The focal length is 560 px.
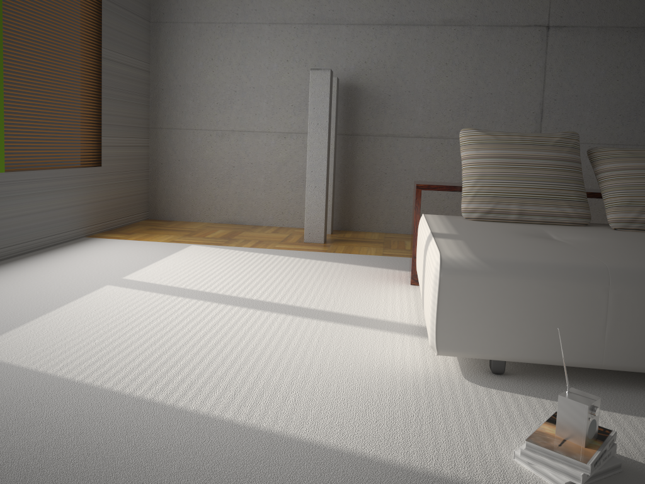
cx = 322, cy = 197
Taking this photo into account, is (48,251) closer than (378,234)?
Yes

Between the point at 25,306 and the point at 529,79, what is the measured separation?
17.0ft

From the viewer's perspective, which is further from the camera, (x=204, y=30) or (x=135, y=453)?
(x=204, y=30)

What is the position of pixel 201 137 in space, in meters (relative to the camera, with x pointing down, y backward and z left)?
(-0.71, -6.51, 1.42)

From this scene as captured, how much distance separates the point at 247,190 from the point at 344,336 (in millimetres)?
3884

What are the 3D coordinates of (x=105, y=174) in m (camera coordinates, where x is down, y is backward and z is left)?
(-0.23, -5.64, 2.20)

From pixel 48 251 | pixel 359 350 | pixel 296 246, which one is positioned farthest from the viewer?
pixel 296 246

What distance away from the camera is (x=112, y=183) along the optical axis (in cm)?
579

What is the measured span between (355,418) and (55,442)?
38.5 inches

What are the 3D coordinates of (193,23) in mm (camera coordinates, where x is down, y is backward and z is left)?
(-2007, -6410, 1483)

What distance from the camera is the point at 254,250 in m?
4.99

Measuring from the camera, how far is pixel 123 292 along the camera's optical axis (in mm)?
3475

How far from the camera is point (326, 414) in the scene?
6.52ft

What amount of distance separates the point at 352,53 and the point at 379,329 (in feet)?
13.1

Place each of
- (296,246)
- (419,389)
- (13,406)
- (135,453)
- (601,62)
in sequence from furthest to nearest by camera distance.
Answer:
(601,62) > (296,246) > (419,389) > (13,406) > (135,453)

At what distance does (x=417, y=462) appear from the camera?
171 centimetres

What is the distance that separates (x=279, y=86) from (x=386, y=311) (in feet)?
12.2

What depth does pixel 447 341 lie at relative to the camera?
2330 mm

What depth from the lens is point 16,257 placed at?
14.2 feet

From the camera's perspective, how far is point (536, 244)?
269 centimetres

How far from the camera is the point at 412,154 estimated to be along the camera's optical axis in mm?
6216

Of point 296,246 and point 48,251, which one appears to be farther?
point 296,246

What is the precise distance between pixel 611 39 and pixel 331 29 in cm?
297
